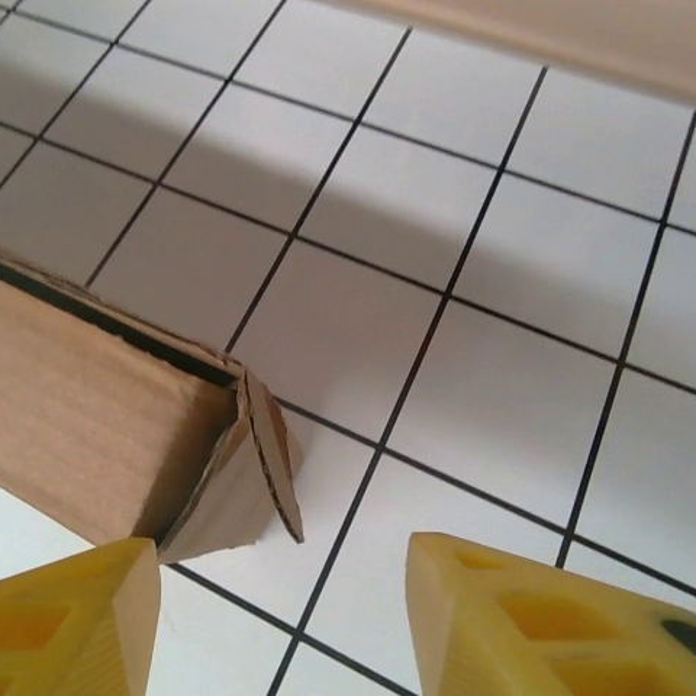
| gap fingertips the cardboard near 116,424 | 6cm. |
